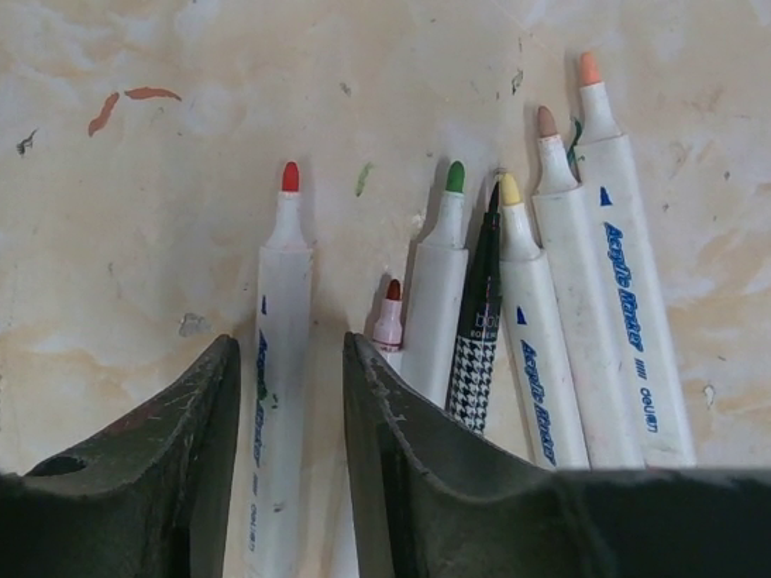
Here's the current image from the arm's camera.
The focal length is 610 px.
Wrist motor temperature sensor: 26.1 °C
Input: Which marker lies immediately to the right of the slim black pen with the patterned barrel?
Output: The white marker with the yellow tip lies immediately to its right.
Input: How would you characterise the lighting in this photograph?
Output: The lighting is soft and rather dim, with only gentle shadows.
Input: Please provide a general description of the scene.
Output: Several uncapped markers, most of them with white barrels, lie on a pale, mottled surface bearing small stains and coloured marks. Two dark gripper fingers extend into view from the lower edge of the image.
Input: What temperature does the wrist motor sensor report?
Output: 26.1 °C
